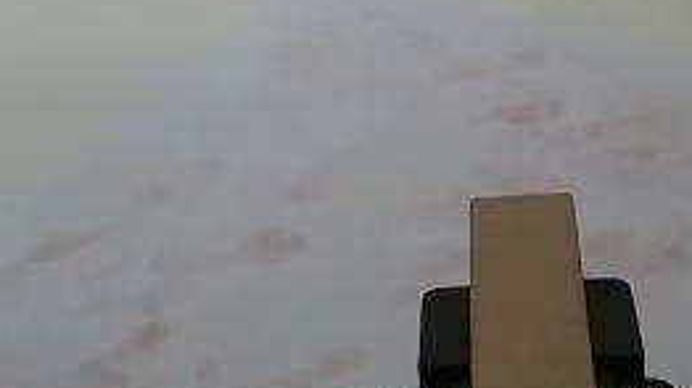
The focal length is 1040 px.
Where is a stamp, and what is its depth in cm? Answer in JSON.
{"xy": [529, 325], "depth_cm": 15.8}
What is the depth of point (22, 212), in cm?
31.5
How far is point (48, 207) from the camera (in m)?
0.316
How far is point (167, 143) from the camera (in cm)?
34.3
